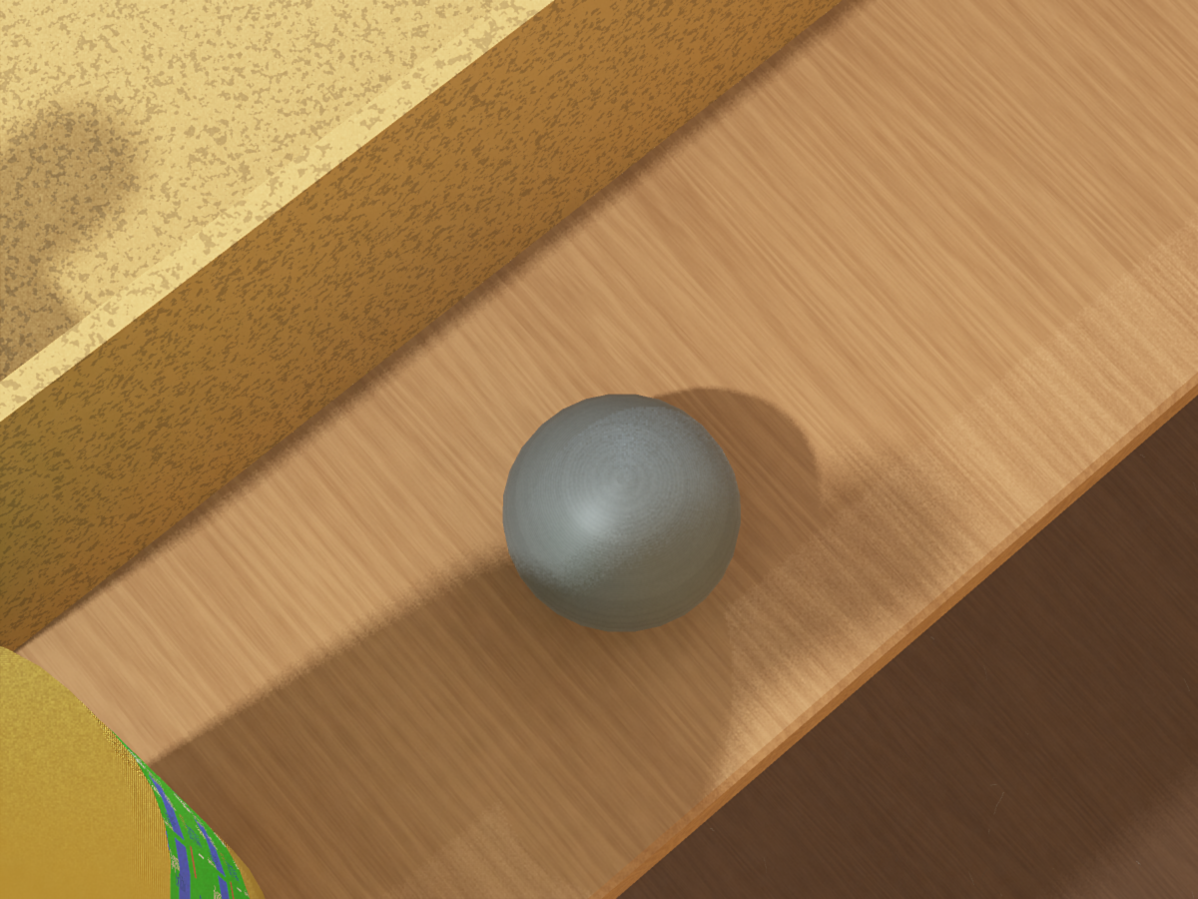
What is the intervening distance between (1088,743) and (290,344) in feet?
2.501

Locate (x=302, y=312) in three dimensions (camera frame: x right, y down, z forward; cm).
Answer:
(-6.8, -3.1, 54.8)

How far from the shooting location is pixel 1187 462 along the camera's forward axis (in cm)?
127.1

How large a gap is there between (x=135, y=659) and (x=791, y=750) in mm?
678

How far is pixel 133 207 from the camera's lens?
621 mm

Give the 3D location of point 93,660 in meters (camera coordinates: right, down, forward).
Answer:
(-0.124, 0.052, 0.588)

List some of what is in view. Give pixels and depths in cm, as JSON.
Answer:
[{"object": "ball", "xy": [621, 512], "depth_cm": 54.2}]

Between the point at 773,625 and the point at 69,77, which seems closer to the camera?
the point at 773,625

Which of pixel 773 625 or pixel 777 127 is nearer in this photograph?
pixel 773 625

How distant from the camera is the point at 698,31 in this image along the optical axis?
585 millimetres

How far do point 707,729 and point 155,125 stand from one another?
0.214 meters

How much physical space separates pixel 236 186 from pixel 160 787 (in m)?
0.220

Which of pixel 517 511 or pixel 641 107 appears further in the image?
pixel 641 107

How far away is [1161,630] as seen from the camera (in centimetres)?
124.4

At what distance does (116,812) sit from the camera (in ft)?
1.270

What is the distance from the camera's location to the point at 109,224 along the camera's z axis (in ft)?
2.033

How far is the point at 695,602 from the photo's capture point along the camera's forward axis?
0.562m

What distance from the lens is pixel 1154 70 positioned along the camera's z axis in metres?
0.637
